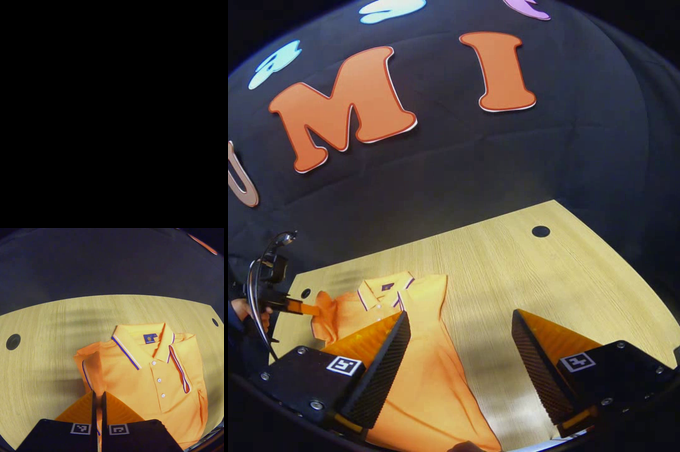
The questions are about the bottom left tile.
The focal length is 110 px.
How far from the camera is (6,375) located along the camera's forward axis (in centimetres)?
18.6

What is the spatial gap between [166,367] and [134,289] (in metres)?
0.300

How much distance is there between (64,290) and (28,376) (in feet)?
0.969

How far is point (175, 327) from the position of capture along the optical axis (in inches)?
13.48

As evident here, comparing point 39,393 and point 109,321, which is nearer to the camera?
point 39,393

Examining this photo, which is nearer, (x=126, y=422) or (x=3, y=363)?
(x=126, y=422)

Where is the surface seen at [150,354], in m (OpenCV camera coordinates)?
(0.094, 0.039, 0.261)

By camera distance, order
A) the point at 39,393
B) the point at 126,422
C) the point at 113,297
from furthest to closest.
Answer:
the point at 113,297
the point at 39,393
the point at 126,422

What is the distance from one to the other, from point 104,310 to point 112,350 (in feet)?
0.485

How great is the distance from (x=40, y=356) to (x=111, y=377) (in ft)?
0.591

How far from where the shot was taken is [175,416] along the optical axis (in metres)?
0.180

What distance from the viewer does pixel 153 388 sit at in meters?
0.220

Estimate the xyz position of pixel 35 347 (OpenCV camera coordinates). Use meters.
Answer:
(-0.199, 0.018, 0.243)

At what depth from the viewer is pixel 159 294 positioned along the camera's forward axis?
15.32 inches

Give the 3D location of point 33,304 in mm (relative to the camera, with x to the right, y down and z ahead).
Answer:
(-257, -144, 290)

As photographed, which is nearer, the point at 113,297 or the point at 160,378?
the point at 160,378

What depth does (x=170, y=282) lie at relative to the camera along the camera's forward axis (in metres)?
0.322

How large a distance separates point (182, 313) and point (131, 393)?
0.401 metres

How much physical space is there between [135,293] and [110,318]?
16.9cm

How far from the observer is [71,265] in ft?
0.699

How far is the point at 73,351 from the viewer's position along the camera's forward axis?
0.828ft

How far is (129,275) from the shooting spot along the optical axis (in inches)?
11.29

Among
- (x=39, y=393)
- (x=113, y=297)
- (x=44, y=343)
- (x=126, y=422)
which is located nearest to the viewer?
(x=126, y=422)
